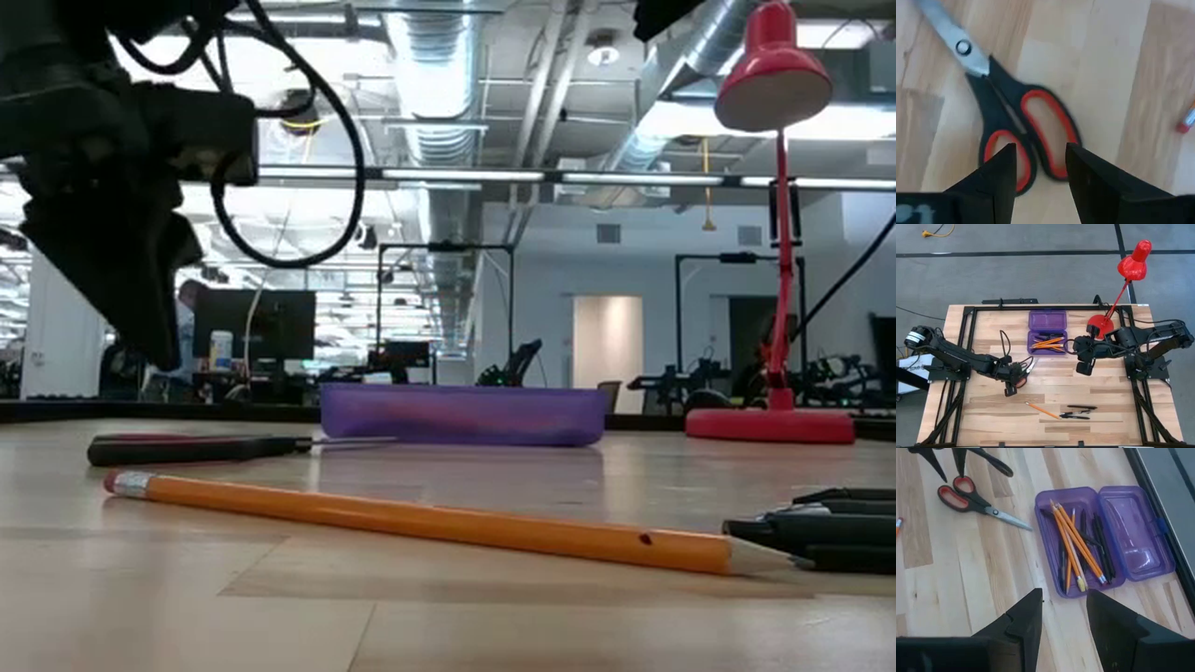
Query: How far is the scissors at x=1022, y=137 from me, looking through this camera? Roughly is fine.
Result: 149 millimetres
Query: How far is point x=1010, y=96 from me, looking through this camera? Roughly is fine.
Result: 150 millimetres
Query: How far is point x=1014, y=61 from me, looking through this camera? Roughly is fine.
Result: 156 millimetres
